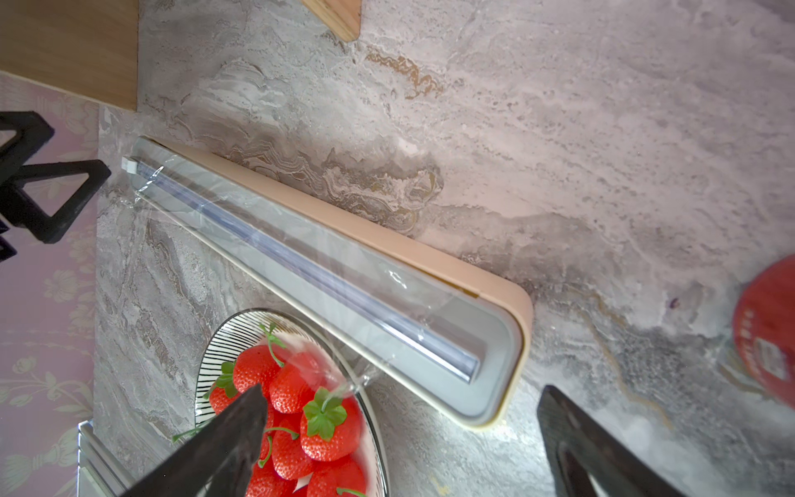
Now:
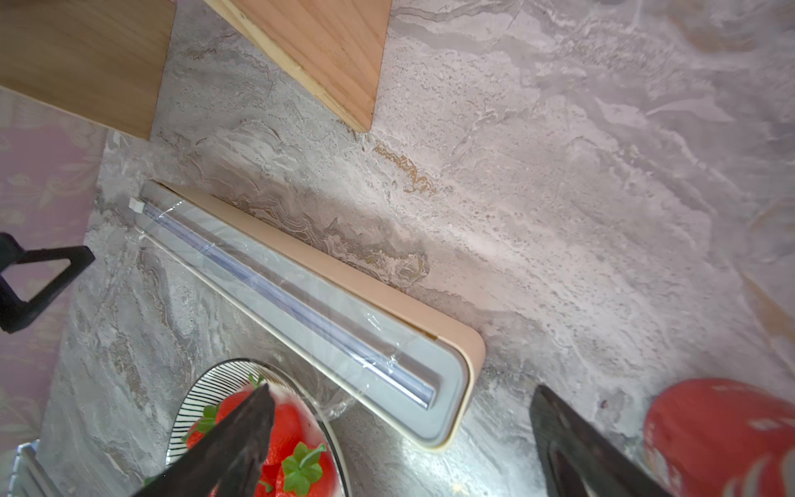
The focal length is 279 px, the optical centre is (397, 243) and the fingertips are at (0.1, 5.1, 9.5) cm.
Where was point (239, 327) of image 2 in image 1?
[249, 285]
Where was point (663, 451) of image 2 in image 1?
[770, 339]
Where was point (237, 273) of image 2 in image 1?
[236, 231]
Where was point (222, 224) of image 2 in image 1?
[216, 177]
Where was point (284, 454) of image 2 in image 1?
[305, 399]
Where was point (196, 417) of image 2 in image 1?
[216, 376]
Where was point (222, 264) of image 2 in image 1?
[220, 222]
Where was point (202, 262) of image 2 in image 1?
[202, 223]
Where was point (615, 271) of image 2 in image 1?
[684, 136]
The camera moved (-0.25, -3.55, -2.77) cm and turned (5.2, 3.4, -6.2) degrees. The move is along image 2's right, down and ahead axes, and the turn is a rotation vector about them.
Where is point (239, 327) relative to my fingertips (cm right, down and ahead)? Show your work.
Match in image 1: (249, 285)
Lens distortion: small, but non-square pixels can throw off triangulation
Depth by eye ≈ 29.2 cm
Right of the camera ≈ -16.6 cm
Down from the camera ≈ 8.2 cm
Offset = (right, down, depth) - fingertips = (-16.6, 8.2, 29.2) - (0.1, 5.1, 9.5) = (-16.7, 3.1, 19.7) cm
Between the fingers? no
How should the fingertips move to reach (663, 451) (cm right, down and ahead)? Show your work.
Match in image 1: (770, 339)
Lens distortion: small
With the camera's turn undone = (770, 339) rotated by (-5.2, -3.4, 6.2) degrees = (728, 398)
Shift in x = 728 - 663 = 65 px
Pixels from centre = 728 - 397 = 331 px
Depth = (focal length · move right - pixels from centre · move ahead) / shift = (279 · (-0.25) - 331 · (-2.77)) / 65 = (-69.75 - (-916.87)) / 65 = 847.12 / 65 = 13.0 cm
Right of the camera ≈ 12.4 cm
Down from the camera ≈ 9.1 cm
Offset = (right, down, depth) - fingertips = (12.4, 9.1, 13.0) - (0.1, 5.1, 9.5) = (12.3, 4.0, 3.5) cm
Between the fingers? no
